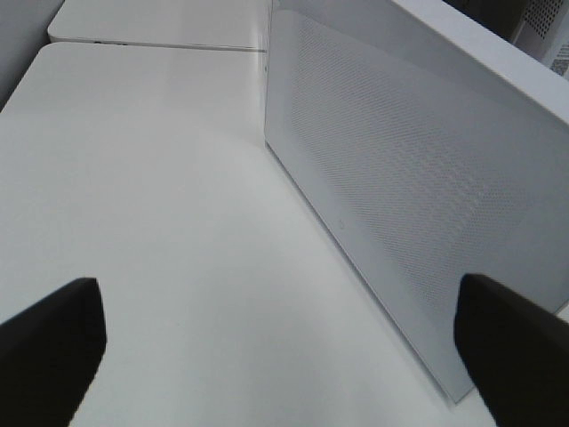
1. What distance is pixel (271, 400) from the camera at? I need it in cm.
Roughly 35 cm from the viewpoint.
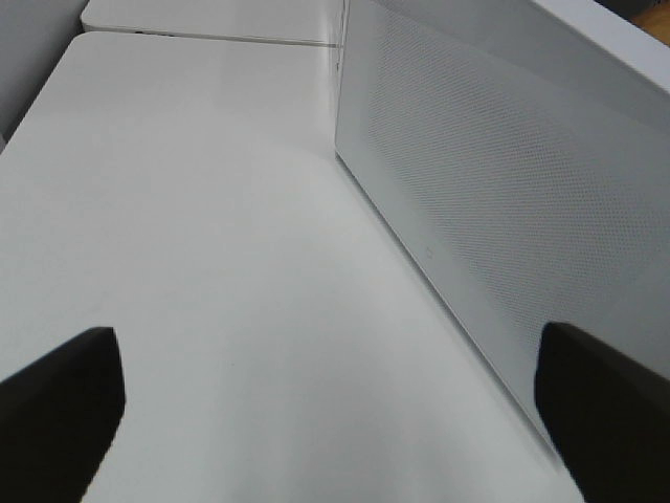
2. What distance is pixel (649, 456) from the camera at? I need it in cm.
Roughly 8 cm from the viewpoint.
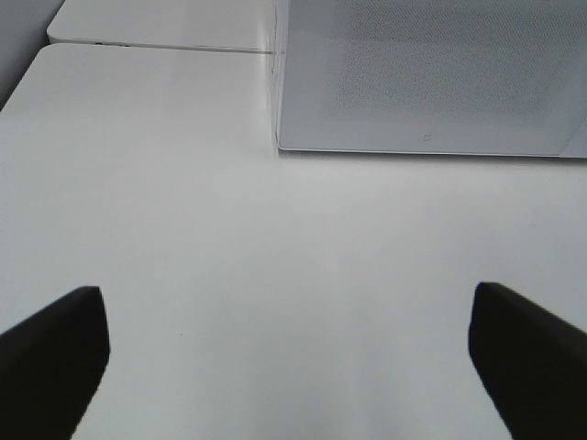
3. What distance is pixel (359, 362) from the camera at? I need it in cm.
Roughly 38 cm from the viewpoint.
